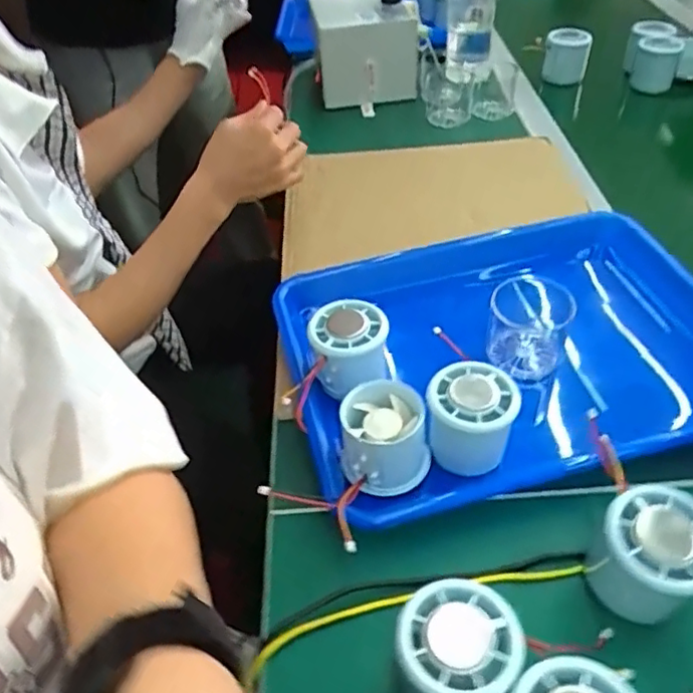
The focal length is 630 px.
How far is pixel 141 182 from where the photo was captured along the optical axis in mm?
1214

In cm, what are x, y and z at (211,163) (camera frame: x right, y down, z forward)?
(-12.8, -17.3, 59.8)

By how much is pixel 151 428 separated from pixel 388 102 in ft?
2.106

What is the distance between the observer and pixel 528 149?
69.6 centimetres

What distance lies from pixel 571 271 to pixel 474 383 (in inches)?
8.76

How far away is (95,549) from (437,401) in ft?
0.695

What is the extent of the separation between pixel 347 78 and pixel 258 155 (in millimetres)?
280

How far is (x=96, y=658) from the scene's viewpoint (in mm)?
211

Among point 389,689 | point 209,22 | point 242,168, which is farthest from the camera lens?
point 209,22

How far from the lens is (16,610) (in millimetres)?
262

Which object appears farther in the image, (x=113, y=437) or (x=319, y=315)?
(x=319, y=315)

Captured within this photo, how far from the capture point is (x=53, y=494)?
1.037 feet

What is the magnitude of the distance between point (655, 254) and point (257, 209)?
0.405 m

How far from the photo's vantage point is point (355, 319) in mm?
449

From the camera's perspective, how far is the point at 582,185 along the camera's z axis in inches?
26.62

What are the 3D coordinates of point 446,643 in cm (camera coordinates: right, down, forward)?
(4.7, 13.8, 29.5)

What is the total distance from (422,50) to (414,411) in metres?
0.629

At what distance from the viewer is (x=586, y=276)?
57.2 centimetres

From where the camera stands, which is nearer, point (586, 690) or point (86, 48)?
point (586, 690)

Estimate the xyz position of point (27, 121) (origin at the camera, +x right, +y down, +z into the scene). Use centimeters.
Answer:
(-27.3, -19.3, 54.2)

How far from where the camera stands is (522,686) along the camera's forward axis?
0.281 m

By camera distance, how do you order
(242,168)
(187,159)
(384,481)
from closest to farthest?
1. (384,481)
2. (242,168)
3. (187,159)

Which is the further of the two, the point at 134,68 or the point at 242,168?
the point at 134,68
